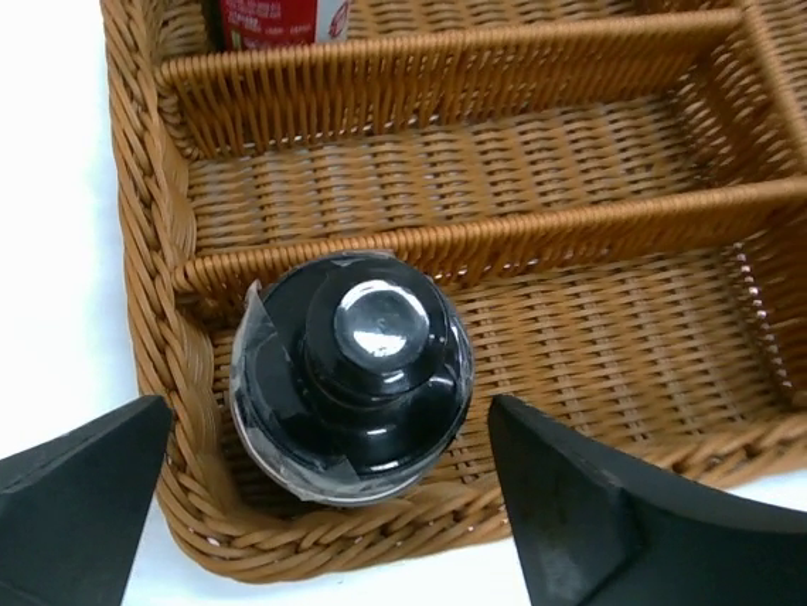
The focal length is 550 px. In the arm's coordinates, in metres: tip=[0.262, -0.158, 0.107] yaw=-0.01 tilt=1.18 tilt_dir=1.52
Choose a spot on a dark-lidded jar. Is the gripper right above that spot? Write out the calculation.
Dark-lidded jar: pixel (354, 375)
Going straight down, the gripper lands at: (325, 409)
Gap right in the picture ≈ 0.002 m
Gap up in the picture ≈ -0.003 m
Picture right, in the arm's axes = (cos(yaw), sin(yaw)) = (cos(-0.01), sin(-0.01)) = (1.000, -0.010)
Picture up, in the arm's axes = (-sin(yaw), cos(yaw)) = (0.010, 1.000)
Move = gap right × picture right + gap up × picture up = 0.002 × (1.000, -0.010) + (-0.003) × (0.010, 1.000) = (0.002, -0.003) m
New position = tip + move = (0.262, -0.158) + (0.002, -0.003) = (0.264, -0.161) m
Length of the move = √(0.002² + (-0.003)²) = 0.004 m
Lined up (within 0.02 m)? 0.004 < 0.02, so yes
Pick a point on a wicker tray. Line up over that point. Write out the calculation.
Wicker tray: pixel (496, 227)
Going straight down, the gripper lands at: (325, 409)
Gap right in the picture ≈ 0.064 m
Gap up in the picture ≈ 0.075 m
Picture right, in the arm's axes = (cos(yaw), sin(yaw)) = (cos(-0.01), sin(-0.01)) = (1.000, -0.010)
Picture up, in the arm's axes = (-sin(yaw), cos(yaw)) = (0.010, 1.000)
Move = gap right × picture right + gap up × picture up = 0.064 × (1.000, -0.010) + 0.075 × (0.010, 1.000) = (0.065, 0.074) m
New position = tip + move = (0.262, -0.158) + (0.065, 0.074) = (0.327, -0.084) m
Length of the move = √(0.065² + 0.074²) = 0.098 m
Lined up before the move (within 0.02 m)? 0.098 ≥ 0.02, so no
